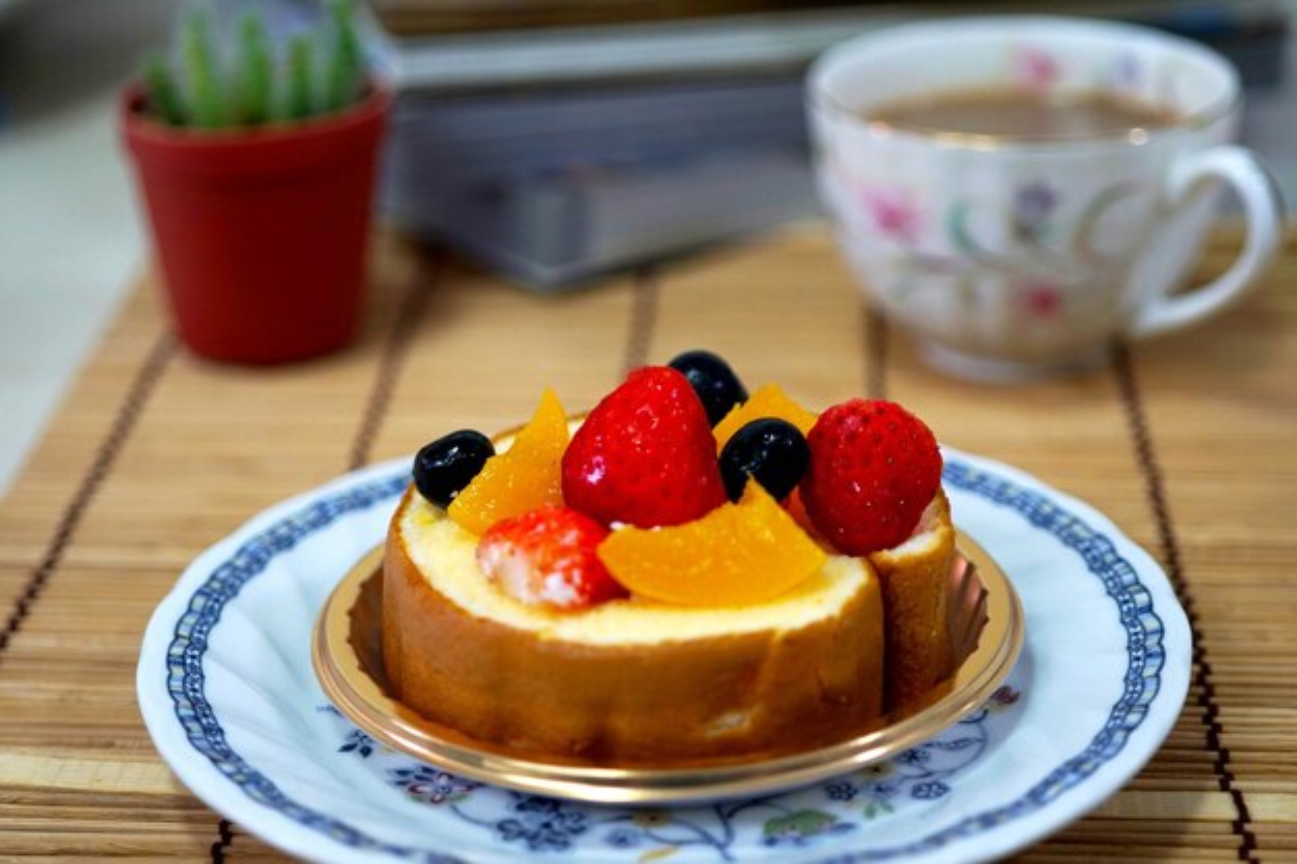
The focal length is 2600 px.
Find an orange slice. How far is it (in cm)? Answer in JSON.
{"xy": [715, 556], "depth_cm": 40.6}
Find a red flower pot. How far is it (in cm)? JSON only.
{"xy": [262, 228], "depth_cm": 60.9}
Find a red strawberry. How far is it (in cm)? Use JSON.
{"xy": [645, 454], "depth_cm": 41.3}
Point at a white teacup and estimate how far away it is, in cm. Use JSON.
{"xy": [1032, 199], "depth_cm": 56.4}
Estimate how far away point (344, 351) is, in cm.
63.5
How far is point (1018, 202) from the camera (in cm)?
56.5
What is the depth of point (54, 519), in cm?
53.5
